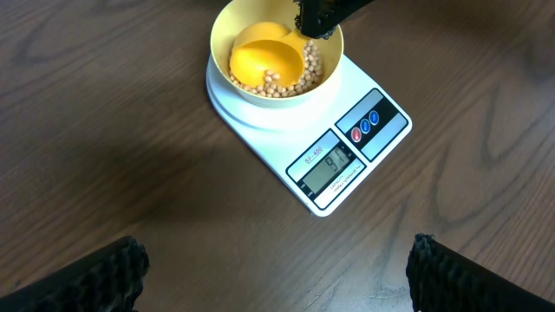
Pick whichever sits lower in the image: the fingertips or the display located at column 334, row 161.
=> the fingertips
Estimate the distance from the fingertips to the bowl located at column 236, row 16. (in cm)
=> roughly 24.8 cm
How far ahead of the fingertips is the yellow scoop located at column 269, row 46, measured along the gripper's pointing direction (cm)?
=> roughly 17.6 cm
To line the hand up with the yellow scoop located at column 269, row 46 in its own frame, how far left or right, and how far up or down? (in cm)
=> 0.8 cm left / 5.1 cm up
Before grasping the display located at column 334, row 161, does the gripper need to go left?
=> no
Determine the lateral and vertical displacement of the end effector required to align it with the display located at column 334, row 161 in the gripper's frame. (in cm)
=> 5.6 cm right / 5.9 cm down
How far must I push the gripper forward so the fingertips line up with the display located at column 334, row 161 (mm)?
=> roughly 185 mm
